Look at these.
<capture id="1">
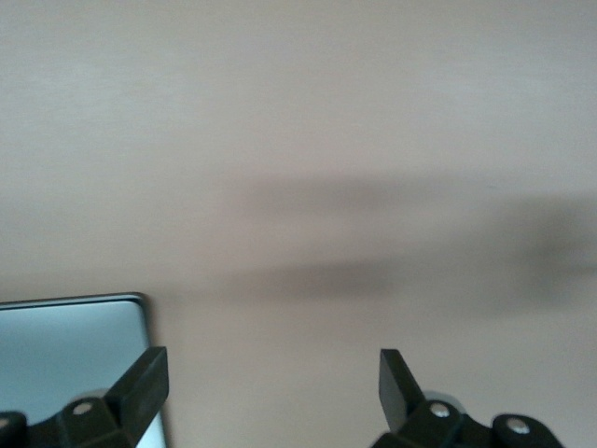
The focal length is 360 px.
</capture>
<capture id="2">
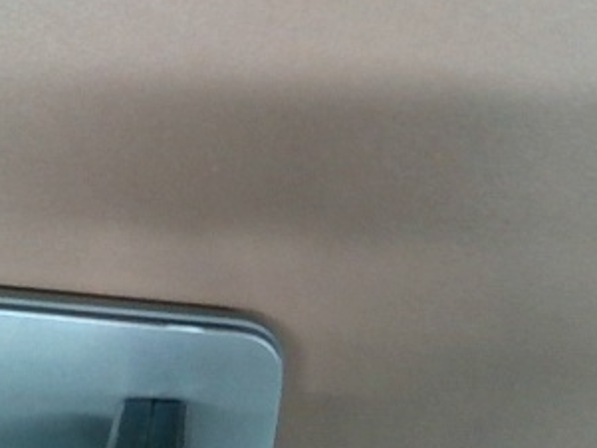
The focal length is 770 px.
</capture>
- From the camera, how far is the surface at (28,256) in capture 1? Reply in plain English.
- Looks like 30.4 centimetres.
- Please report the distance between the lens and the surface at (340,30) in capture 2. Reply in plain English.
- Roughly 15.7 centimetres from the viewpoint.
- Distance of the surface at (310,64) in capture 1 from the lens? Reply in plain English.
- That's 29.8 centimetres.
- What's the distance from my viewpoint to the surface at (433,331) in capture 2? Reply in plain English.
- Around 17.9 centimetres.
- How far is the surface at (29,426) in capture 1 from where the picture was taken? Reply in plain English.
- I'd say 10.4 centimetres.
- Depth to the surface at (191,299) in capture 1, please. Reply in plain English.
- It's 32.9 centimetres away.
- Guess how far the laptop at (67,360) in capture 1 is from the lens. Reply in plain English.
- 31.7 centimetres or so.
